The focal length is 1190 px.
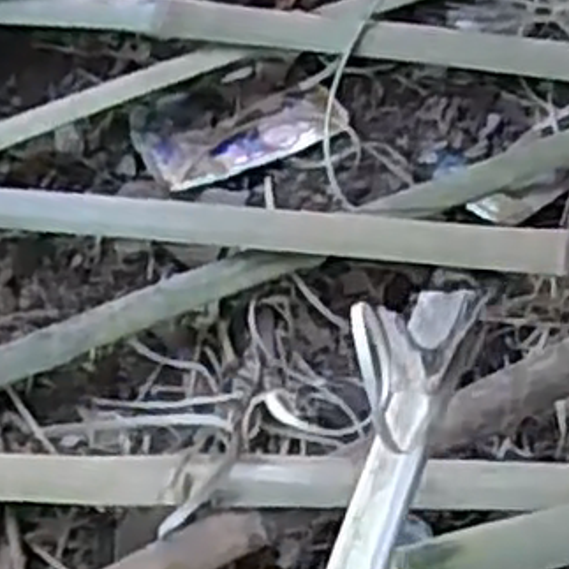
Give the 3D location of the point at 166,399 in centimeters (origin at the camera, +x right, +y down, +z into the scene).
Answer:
(-6.7, 6.6, 69.3)

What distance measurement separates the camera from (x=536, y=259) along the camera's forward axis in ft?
2.177

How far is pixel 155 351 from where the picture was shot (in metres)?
0.717

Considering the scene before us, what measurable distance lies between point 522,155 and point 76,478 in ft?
1.086

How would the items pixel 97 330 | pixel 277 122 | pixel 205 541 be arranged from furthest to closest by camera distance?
pixel 277 122 → pixel 97 330 → pixel 205 541

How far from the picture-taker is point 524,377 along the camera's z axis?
24.45 inches

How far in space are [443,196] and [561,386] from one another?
0.524 ft

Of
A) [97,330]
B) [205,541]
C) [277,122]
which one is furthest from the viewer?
[277,122]

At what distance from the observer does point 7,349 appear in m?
0.717

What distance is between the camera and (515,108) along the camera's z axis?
77.4cm

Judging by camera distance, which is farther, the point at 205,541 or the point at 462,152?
the point at 462,152

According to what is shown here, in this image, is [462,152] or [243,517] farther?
[462,152]

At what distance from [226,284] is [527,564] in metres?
0.267

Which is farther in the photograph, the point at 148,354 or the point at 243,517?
the point at 148,354

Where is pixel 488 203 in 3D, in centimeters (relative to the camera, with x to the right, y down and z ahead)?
(12.4, -4.9, 72.0)

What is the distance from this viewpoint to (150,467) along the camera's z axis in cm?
63.5

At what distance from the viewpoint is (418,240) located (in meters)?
0.703

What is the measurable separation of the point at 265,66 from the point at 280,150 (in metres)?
0.079

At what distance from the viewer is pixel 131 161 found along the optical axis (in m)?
0.803

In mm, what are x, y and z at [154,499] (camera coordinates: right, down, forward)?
(-67, 112, 626)

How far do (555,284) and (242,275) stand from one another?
0.188 metres

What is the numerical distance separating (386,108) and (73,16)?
221 millimetres

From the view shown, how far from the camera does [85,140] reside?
2.703ft
